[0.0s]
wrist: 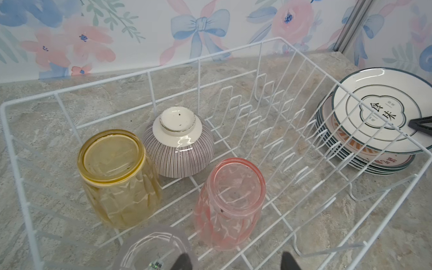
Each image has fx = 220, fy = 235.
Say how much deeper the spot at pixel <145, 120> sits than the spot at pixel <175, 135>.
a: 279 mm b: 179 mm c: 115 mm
c
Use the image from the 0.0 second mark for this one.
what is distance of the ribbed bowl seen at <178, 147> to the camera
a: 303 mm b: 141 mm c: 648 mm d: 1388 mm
a
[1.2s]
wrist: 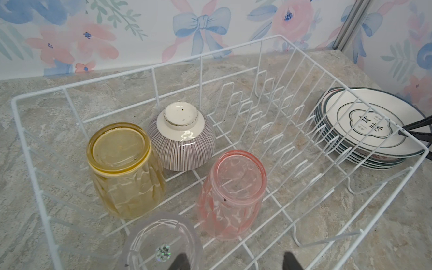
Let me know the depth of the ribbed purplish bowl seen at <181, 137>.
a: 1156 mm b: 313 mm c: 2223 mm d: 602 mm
b
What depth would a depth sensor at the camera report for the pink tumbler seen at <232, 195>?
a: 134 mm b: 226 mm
b
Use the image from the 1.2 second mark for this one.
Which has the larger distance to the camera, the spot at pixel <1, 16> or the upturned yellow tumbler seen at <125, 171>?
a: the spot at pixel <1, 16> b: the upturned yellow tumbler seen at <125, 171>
a
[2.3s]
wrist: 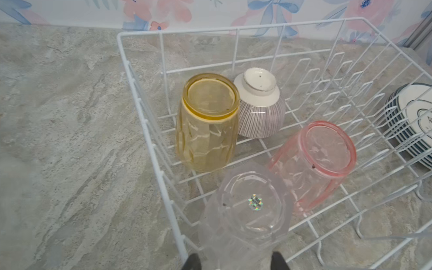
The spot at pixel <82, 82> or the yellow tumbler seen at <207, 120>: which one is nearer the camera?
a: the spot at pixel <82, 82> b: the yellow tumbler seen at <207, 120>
b
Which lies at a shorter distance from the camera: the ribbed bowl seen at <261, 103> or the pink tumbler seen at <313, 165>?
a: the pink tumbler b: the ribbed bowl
a
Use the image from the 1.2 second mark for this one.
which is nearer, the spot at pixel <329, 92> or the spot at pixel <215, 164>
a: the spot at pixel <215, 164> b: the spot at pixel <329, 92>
a
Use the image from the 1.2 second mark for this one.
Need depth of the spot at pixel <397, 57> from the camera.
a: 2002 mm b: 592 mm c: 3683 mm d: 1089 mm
b
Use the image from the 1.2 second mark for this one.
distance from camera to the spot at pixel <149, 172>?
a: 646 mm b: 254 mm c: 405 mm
b
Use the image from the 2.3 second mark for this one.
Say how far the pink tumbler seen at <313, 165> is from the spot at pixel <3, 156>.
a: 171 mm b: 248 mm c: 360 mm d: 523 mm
c
